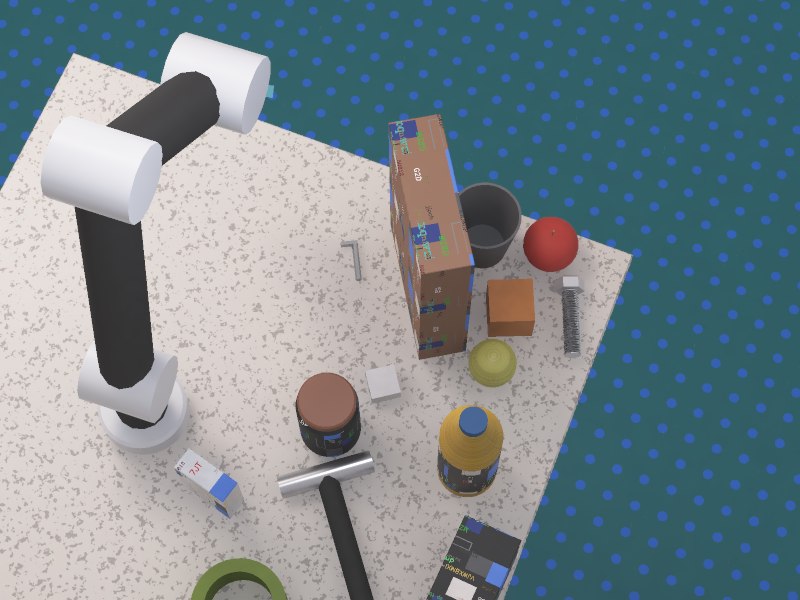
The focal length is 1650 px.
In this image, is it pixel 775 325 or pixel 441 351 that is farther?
pixel 775 325

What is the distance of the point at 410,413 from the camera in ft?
6.34

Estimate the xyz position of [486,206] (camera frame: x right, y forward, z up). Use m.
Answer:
(0.104, 1.976, 0.112)

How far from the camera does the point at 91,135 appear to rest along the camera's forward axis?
1476 millimetres

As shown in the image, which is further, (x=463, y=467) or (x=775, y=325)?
(x=775, y=325)

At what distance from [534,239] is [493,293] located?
84 mm

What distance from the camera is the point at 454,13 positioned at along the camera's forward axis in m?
3.20

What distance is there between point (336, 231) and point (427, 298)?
0.28 m

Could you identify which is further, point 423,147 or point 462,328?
point 462,328

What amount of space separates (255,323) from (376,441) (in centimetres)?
20.7

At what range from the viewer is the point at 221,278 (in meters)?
1.99

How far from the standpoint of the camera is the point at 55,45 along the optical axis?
10.423ft

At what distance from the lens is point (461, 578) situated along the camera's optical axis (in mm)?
1778

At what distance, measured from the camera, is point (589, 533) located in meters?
2.84

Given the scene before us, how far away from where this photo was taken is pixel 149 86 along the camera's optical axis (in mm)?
2086

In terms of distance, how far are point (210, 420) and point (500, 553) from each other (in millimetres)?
384

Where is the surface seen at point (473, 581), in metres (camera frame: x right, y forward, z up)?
(0.079, 1.777, -0.304)
